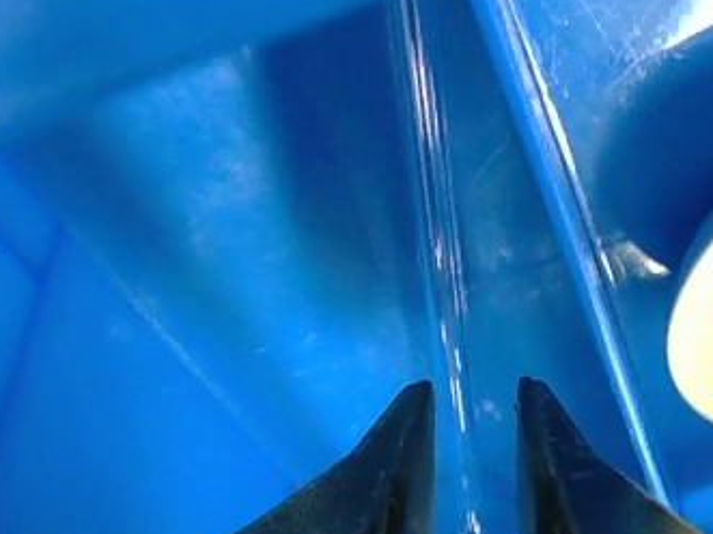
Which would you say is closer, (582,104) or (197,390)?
(582,104)

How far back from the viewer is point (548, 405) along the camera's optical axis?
12.5 centimetres

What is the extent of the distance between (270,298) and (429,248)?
31 mm

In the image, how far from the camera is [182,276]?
0.508 ft

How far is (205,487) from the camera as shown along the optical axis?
0.521 feet

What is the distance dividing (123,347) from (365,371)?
0.157 ft

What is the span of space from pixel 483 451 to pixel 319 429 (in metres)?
0.04

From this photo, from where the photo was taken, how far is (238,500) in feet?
0.55

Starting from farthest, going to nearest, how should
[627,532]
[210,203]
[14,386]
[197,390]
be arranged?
[197,390] > [210,203] > [14,386] > [627,532]

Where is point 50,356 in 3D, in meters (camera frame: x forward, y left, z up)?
(0.130, 0.044, -0.013)

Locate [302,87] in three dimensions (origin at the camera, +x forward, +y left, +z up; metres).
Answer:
(0.132, 0.008, 0.027)

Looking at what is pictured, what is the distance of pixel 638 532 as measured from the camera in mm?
77

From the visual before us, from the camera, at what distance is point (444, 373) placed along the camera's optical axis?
17.3 centimetres

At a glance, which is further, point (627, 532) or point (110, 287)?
point (110, 287)

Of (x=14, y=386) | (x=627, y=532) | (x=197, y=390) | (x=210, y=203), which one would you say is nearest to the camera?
(x=627, y=532)

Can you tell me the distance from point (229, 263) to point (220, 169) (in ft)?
0.06

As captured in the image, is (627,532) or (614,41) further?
(614,41)

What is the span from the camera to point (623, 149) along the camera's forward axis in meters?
0.14

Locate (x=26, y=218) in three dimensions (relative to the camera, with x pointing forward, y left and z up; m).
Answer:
(0.135, 0.049, 0.007)

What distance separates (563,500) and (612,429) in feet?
0.34

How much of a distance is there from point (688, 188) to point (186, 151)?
8.4cm

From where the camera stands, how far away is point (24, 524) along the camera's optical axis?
0.12 metres

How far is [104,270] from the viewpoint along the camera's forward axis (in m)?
0.15
